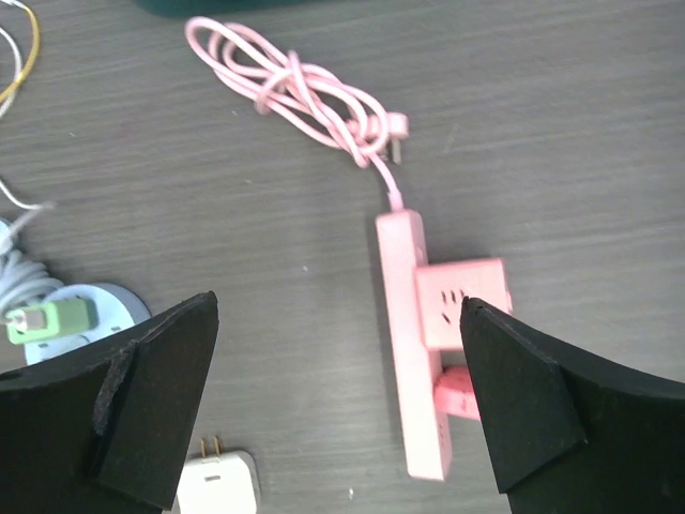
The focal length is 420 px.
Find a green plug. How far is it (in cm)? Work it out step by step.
Position in the image: (50, 320)
Endpoints: (47, 302), (54, 338)
Span in the image = √((54 − 47)² + (338 − 302)²) = 37 px
Physical span ≈ 2.6 cm
Depth = focal length × physical span ÷ span in the image = 420 × 2.6 ÷ 37 = 29.5 cm
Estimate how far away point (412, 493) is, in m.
0.348
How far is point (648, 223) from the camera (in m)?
0.343
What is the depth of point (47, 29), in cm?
38.9
